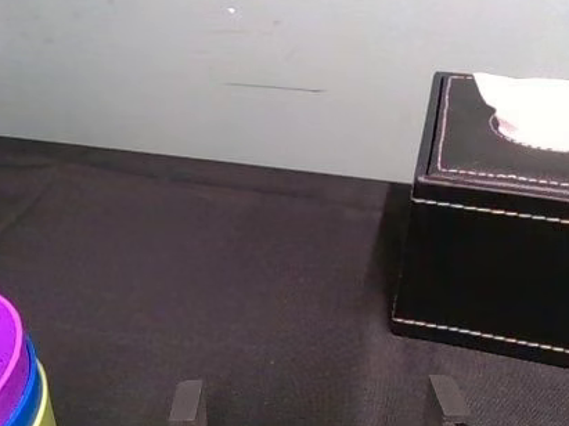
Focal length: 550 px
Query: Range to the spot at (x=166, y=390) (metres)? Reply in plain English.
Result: The estimated depth of the spot at (x=166, y=390) from the camera is 0.256 m.
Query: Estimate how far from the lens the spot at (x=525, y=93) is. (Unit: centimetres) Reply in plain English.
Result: Seen from the camera, the spot at (x=525, y=93) lies at a depth of 26.0 cm.
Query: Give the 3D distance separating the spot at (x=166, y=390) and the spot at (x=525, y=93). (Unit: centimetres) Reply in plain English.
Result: The segment joining the spot at (x=166, y=390) and the spot at (x=525, y=93) has a length of 22.2 cm.
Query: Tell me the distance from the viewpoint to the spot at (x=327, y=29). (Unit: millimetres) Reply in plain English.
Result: The distance between the lens and the spot at (x=327, y=29) is 609 mm.
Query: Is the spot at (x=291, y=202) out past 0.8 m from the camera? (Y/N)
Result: N
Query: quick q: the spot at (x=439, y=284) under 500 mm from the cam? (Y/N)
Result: Y
